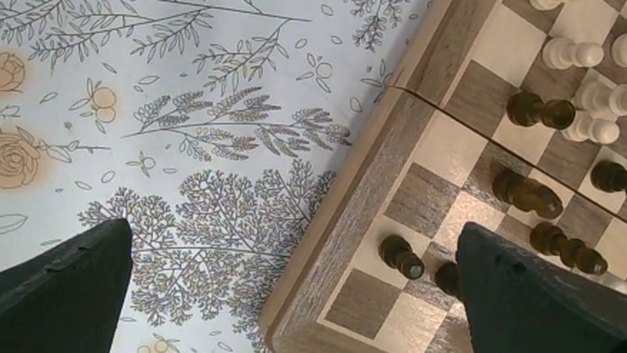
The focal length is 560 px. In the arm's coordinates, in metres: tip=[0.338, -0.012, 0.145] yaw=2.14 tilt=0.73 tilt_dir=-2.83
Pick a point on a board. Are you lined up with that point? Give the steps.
Board: pixel (344, 316)
Where the gripper would land if lowered vertically: (233, 156)
Gap right in the image ≈ 0.053 m
Gap up in the image ≈ -0.079 m
Image right, in the arm's axes = (cos(yaw), sin(yaw)) = (cos(2.14), sin(2.14)) = (-0.539, 0.842)
Image up, in the arm's axes = (-sin(yaw), cos(yaw)) = (-0.842, -0.539)
Move = gap right * image right + gap up * image up = 0.053 * (-0.539, 0.842) + (-0.079) * (-0.842, -0.539) = (0.038, 0.087) m
Goal = tip + move = (0.338, -0.012) + (0.038, 0.087) = (0.376, 0.075) m
Distance to move = sqrt(0.038^2 + 0.087^2) = 0.095 m
Lined up (within 0.02 m)? 0.095 >= 0.02, so no
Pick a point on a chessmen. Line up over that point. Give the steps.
Chessmen: pixel (547, 240)
Where the gripper would land if lowered vertically: (233, 156)
Gap right in the image ≈ 0.158 m
Gap up in the image ≈ -0.042 m
Image right, in the arm's axes = (cos(yaw), sin(yaw)) = (cos(2.14), sin(2.14)) = (-0.539, 0.842)
Image up, in the arm's axes = (-sin(yaw), cos(yaw)) = (-0.842, -0.539)
Move = gap right * image right + gap up * image up = 0.158 * (-0.539, 0.842) + (-0.042) * (-0.842, -0.539) = (-0.050, 0.156) m
Goal = tip + move = (0.338, -0.012) + (-0.050, 0.156) = (0.288, 0.144) m
Distance to move = sqrt((-0.050)^2 + 0.156^2) = 0.164 m
Lined up already (within 0.02 m)? 0.164 >= 0.02, so no
